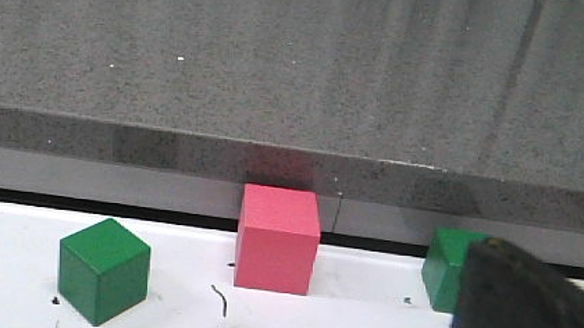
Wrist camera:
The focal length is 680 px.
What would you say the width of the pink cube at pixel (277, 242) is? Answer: 6.1 centimeters.
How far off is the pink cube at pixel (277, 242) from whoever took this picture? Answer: 52.2 centimeters.
